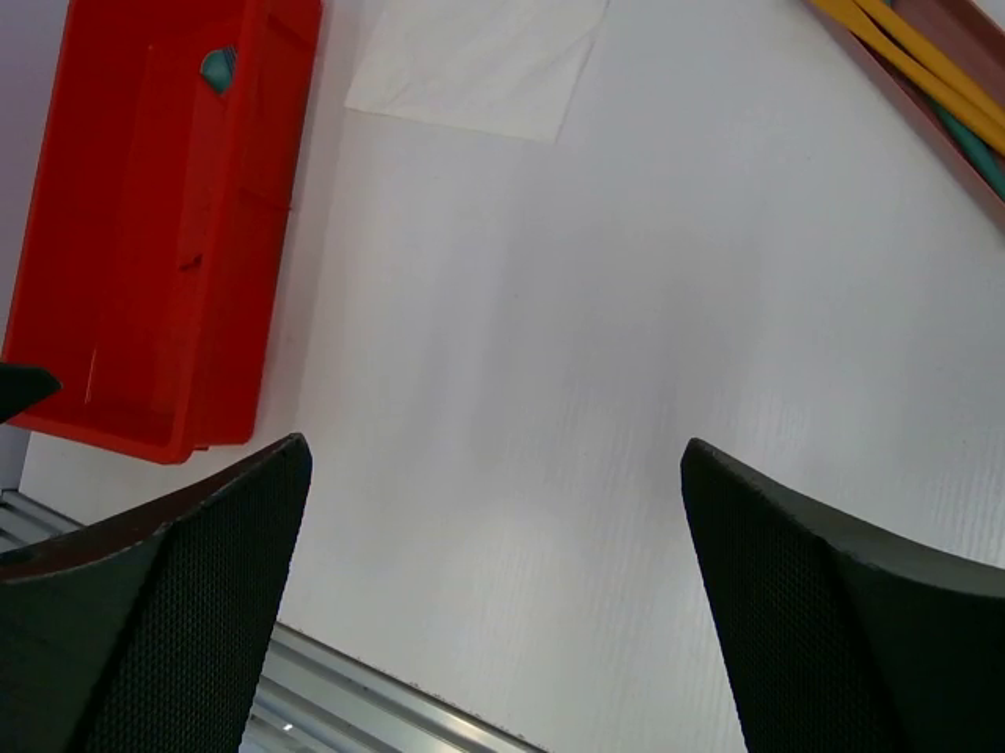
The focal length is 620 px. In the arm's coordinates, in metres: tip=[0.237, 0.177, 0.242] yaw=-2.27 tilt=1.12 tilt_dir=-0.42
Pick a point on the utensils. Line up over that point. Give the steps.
Utensils: pixel (913, 55)
Spot straight below the gripper: (697, 469)
Error right in the picture: about 0.119 m
Error up in the picture: about 0.206 m
Picture right, in the arm's axes = (cos(yaw), sin(yaw)) = (cos(-2.27), sin(-2.27)) = (-0.644, -0.765)
Picture up, in the arm's axes = (-sin(yaw), cos(yaw)) = (0.765, -0.644)
Move = error right * picture right + error up * picture up = 0.119 * (-0.644, -0.765) + 0.206 * (0.765, -0.644) = (0.081, -0.224) m
Goal = tip + move = (0.237, 0.177) + (0.081, -0.224) = (0.318, -0.047) m
Distance to move = sqrt(0.081^2 + (-0.224)^2) = 0.238 m
Lined up to begin with (within 0.02 m)? 0.238 >= 0.02, so no
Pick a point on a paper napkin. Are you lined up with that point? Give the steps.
Paper napkin: pixel (479, 65)
Spot straight below the gripper: (697, 469)
Error right in the picture: about -0.139 m
Error up in the picture: about 0.293 m
Picture right, in the arm's axes = (cos(yaw), sin(yaw)) = (cos(-2.27), sin(-2.27)) = (-0.644, -0.765)
Picture up, in the arm's axes = (-sin(yaw), cos(yaw)) = (0.765, -0.644)
Move = error right * picture right + error up * picture up = -0.139 * (-0.644, -0.765) + 0.293 * (0.765, -0.644) = (0.314, -0.082) m
Goal = tip + move = (0.237, 0.177) + (0.314, -0.082) = (0.551, 0.095) m
Distance to move = sqrt(0.314^2 + (-0.082)^2) = 0.325 m
Lined up (within 0.02 m)? 0.325 >= 0.02, so no
